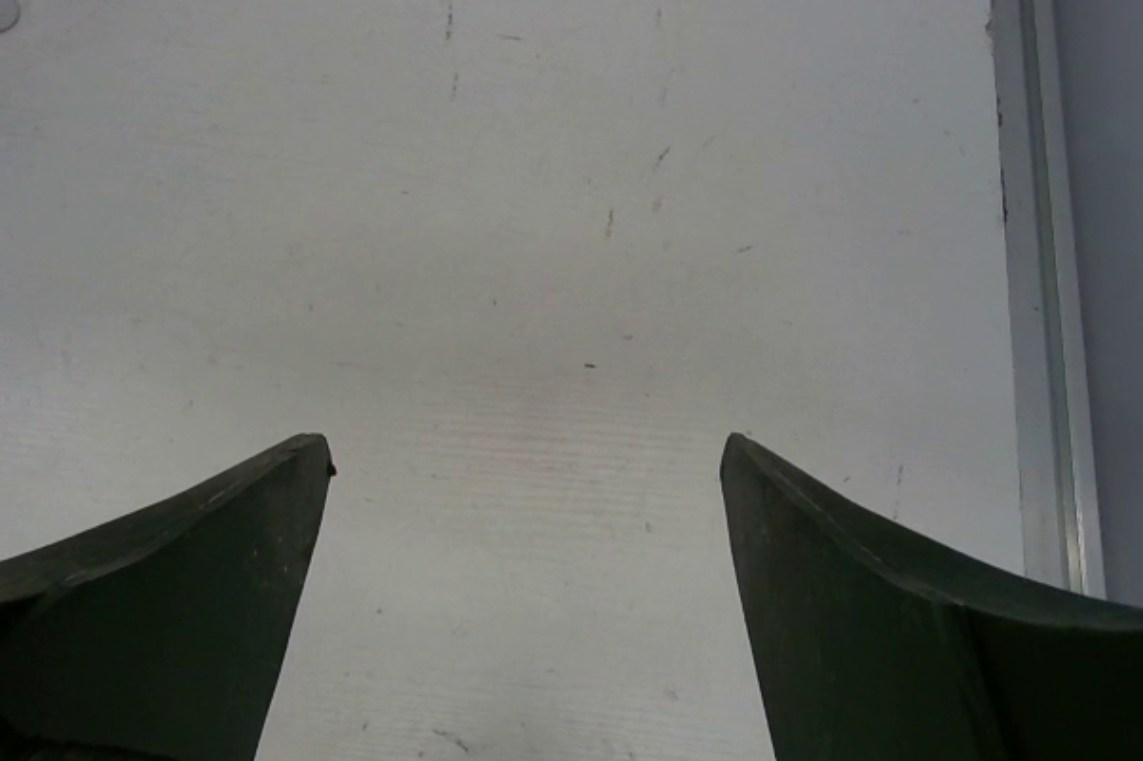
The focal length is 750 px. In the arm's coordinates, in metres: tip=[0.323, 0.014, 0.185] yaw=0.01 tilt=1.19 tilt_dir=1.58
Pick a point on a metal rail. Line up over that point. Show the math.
Metal rail: at (1039, 249)
Going straight down, the gripper lands at: (534, 531)
Offset right in the image: about 0.241 m
Offset up in the image: about 0.137 m
Image right, in the arm's axes = (cos(yaw), sin(yaw)) = (cos(0.01), sin(0.01)) = (1.000, 0.010)
Image up, in the arm's axes = (-sin(yaw), cos(yaw)) = (-0.010, 1.000)
Move = offset right * image right + offset up * image up = 0.241 * (1.000, 0.010) + 0.137 * (-0.010, 1.000) = (0.240, 0.139) m
Goal = tip + move = (0.323, 0.014) + (0.240, 0.139) = (0.563, 0.153) m
Length of the move = sqrt(0.240^2 + 0.139^2) = 0.277 m
Lined up before the move (within 0.02 m)? 0.277 >= 0.02, so no
